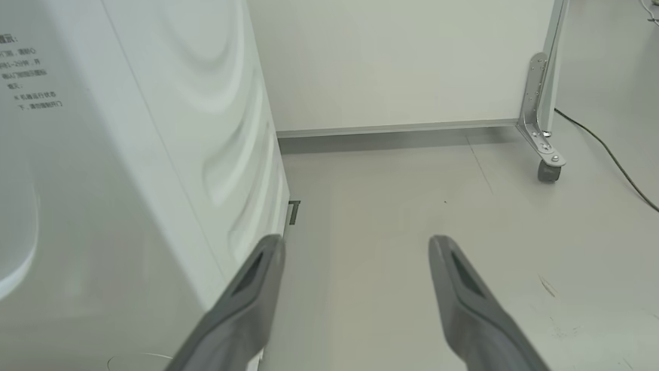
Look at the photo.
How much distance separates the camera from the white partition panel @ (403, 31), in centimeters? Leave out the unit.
82.2

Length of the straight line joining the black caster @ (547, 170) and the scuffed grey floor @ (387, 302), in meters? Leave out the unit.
0.477

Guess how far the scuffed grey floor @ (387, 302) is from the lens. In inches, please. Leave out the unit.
24.3

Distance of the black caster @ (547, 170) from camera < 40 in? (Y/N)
Y

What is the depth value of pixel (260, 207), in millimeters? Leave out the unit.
615

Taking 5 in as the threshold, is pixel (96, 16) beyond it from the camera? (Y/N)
Y

